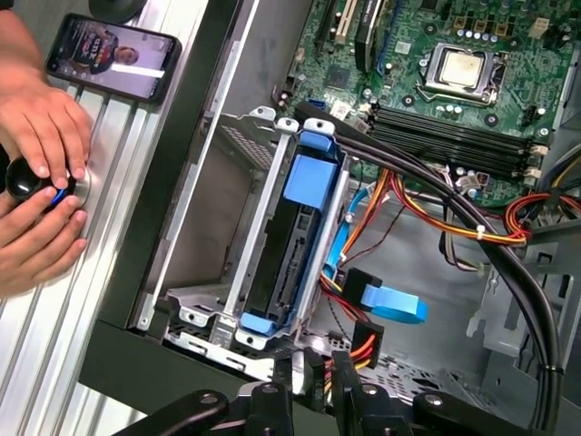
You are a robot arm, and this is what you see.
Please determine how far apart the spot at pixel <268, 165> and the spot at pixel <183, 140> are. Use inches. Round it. About 5 inches.
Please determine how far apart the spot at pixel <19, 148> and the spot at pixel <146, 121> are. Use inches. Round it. About 5 inches.
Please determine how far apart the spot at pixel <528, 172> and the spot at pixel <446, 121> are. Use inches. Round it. About 3 inches.
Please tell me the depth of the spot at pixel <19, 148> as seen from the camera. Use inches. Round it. About 14 inches.
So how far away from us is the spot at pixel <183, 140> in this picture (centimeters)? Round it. About 20 centimeters.
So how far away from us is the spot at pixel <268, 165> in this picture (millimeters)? About 331 millimeters.
